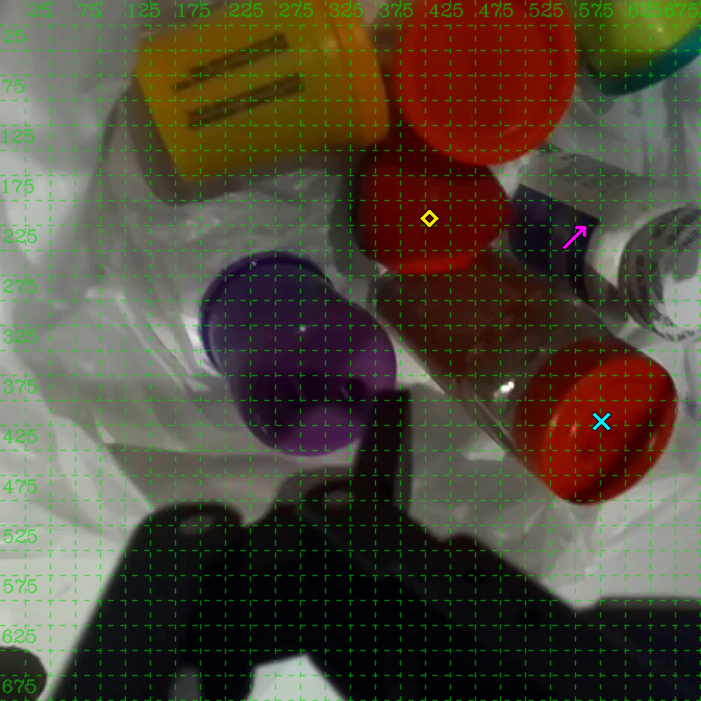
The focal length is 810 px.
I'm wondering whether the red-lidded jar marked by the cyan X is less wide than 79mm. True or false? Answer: true
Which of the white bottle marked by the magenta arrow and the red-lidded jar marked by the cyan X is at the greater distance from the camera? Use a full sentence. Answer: Between the white bottle marked by the magenta arrow and the red-lidded jar marked by the cyan X, the greater distance from the camera belongs to the white bottle.
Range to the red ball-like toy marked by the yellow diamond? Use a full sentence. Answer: The estimated depth of the red ball-like toy marked by the yellow diamond from the camera is 231mm.
